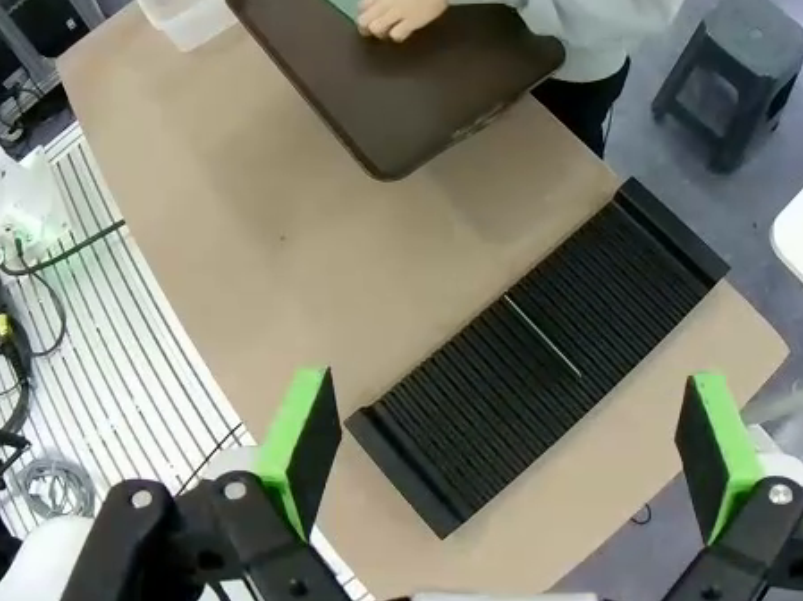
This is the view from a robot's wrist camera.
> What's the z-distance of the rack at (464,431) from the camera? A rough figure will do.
Somewhere near 72 centimetres.
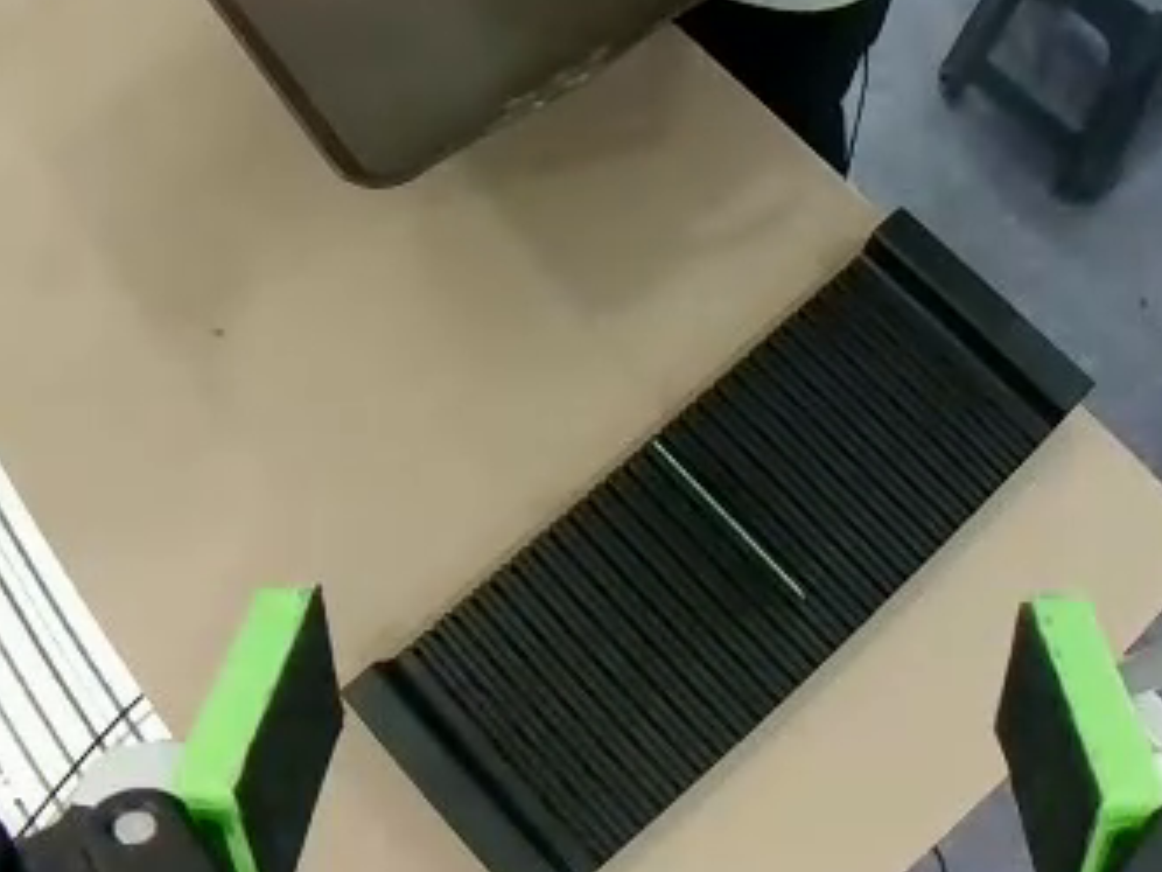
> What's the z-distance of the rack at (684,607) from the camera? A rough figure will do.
Somewhere near 75 centimetres.
